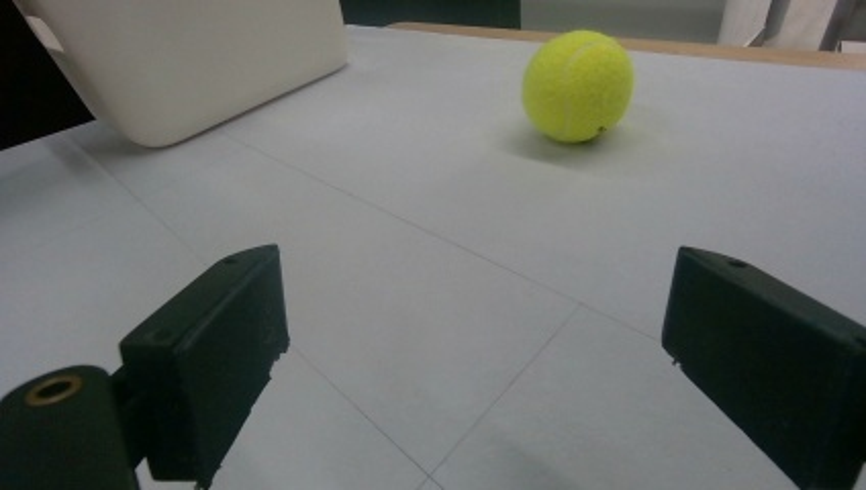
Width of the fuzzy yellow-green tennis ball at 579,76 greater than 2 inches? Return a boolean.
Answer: true
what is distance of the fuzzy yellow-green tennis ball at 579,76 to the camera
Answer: around 25.0 centimetres
